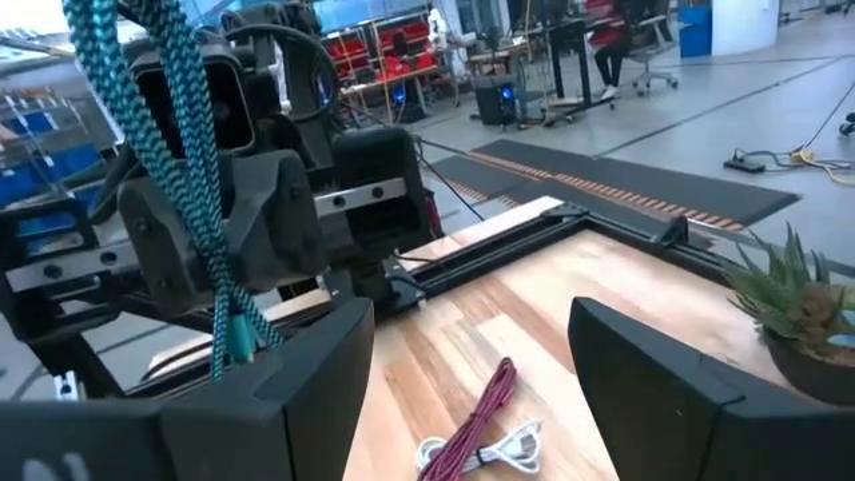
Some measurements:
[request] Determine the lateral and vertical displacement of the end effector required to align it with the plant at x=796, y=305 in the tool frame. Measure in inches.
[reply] Move 11.1 in right and 4.4 in down.
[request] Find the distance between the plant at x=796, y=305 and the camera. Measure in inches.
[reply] That's 13.4 in.
